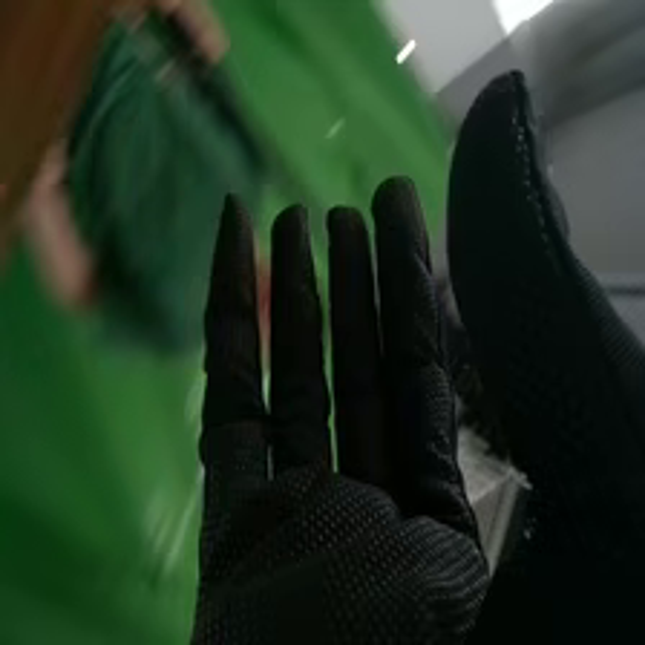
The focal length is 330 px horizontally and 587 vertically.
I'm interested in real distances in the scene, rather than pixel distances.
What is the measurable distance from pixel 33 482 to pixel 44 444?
76mm

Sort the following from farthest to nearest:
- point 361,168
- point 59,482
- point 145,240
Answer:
point 361,168, point 59,482, point 145,240

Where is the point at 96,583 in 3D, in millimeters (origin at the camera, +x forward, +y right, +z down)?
(1130, -804, 519)

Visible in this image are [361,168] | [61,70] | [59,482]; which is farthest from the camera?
[361,168]

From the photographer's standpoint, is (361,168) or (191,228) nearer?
(191,228)

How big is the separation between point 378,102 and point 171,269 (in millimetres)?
1021

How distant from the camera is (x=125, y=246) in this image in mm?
826

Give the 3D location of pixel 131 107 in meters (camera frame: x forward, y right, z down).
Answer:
(0.805, -0.485, -0.298)

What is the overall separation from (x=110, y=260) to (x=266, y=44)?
72.2 cm

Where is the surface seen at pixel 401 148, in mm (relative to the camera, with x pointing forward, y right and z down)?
(1556, 364, -464)

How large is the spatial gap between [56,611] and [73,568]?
0.299 feet

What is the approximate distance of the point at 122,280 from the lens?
2.718 ft

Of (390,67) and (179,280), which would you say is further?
(390,67)

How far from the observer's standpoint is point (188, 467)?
1.21 m

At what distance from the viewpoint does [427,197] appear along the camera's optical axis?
164.0cm

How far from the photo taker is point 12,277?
0.96m

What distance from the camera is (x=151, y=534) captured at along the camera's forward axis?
117.8cm

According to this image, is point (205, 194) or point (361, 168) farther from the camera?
point (361, 168)

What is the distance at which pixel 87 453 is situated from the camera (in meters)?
1.09

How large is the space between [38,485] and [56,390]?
18.5 cm

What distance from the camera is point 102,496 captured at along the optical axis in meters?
1.12

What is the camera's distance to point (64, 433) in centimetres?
105.8

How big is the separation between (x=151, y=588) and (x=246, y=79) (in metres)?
1.11
